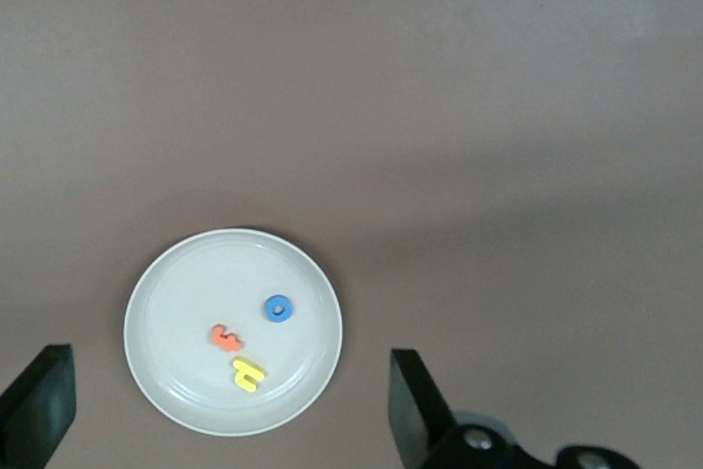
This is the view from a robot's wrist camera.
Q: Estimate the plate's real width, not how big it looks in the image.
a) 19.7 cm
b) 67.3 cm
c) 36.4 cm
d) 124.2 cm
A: a)
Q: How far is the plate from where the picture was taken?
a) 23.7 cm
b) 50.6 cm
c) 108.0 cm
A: b)
